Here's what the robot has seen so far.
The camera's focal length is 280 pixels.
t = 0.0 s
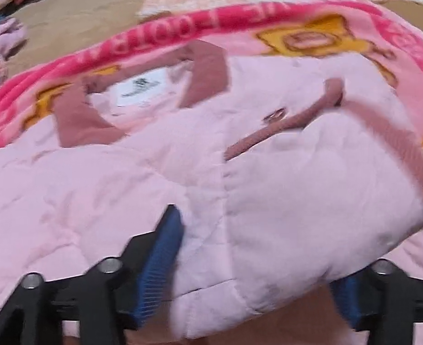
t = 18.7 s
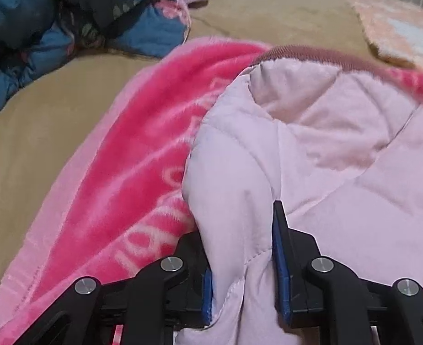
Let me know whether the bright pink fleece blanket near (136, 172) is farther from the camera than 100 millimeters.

yep

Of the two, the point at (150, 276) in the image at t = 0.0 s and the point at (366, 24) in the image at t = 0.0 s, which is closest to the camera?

the point at (150, 276) in the image at t = 0.0 s

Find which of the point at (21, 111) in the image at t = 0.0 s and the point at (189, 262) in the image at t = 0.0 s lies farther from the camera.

the point at (21, 111) in the image at t = 0.0 s

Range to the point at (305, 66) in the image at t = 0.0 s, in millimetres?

~308 millimeters

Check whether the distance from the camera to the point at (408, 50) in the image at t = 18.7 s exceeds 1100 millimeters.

nope

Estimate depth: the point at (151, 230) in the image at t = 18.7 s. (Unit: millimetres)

~220 millimeters

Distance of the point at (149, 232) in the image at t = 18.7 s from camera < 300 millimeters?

yep

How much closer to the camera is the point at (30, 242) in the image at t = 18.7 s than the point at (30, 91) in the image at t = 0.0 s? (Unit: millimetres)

190 millimeters

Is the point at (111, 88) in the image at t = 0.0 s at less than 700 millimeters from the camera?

yep

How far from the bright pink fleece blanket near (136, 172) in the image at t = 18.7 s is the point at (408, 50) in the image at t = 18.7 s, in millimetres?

~668 millimeters

